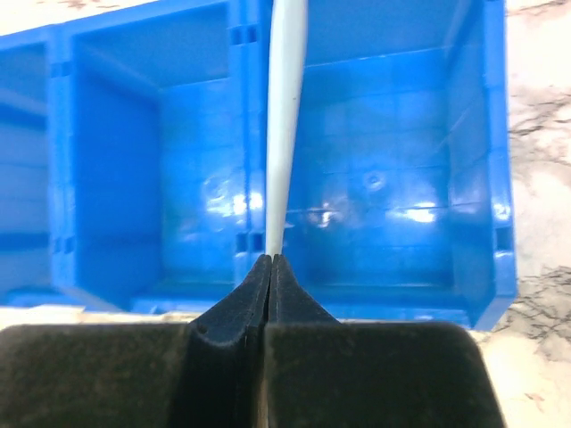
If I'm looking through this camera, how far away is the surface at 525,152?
27.9 centimeters
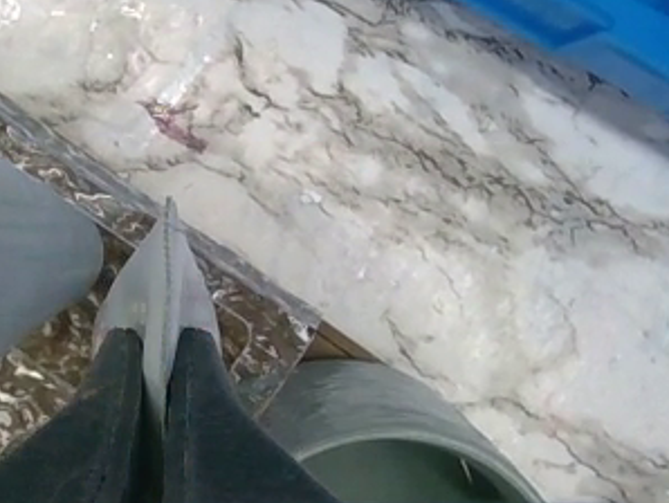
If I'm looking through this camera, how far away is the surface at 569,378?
33.4 centimeters
